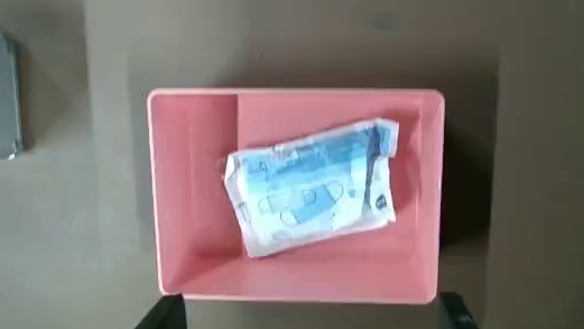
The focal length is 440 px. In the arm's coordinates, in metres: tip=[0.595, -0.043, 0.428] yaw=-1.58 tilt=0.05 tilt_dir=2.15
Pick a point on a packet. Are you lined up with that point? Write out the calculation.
Packet: pixel (309, 188)
Where the gripper would land: (345, 145)
Offset right in the image ~ -0.045 m
Offset up in the image ~ -0.055 m
Image right, in the arm's axes = (cos(yaw), sin(yaw)) = (cos(-1.58), sin(-1.58)) = (-0.009, -1.000)
Image up, in the arm's axes = (-sin(yaw), cos(yaw)) = (1.000, -0.009)
Move = offset right * image right + offset up * image up = -0.045 * (-0.009, -1.000) + (-0.055) * (1.000, -0.009) = (-0.055, 0.045) m
Goal = tip + move = (0.595, -0.043) + (-0.055, 0.045) = (0.540, 0.002) m
Length of the move = sqrt((-0.055)**2 + 0.045**2) = 0.071 m
Lined up (within 0.02 m)? 0.071 >= 0.02, so no
